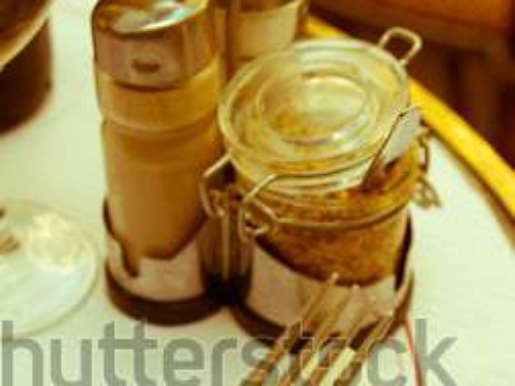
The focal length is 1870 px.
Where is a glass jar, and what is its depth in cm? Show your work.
Pixel: (321, 172)
Edges: (295, 317), (346, 39)
Size in the image = sqrt((346 - 295)^2 + (317 - 39)^2) = 283 px
True size: about 8.5 cm
Depth = focal length * true size / size in the image = 1870 * 8.5 / 283 = 56.2 cm
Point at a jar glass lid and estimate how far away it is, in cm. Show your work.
Pixel: (313, 109)
Edges: (225, 137), (407, 80)
Size in the image = sqrt((407 - 225)^2 + (137 - 80)^2) = 191 px
True size: about 5.8 cm
Depth = focal length * true size / size in the image = 1870 * 5.8 / 191 = 56.8 cm
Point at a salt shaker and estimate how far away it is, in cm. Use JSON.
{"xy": [158, 137], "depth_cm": 56.4}
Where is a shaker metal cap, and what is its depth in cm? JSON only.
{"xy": [156, 29], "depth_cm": 53.8}
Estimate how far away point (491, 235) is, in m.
0.63
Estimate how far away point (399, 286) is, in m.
0.59
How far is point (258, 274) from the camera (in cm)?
58.5
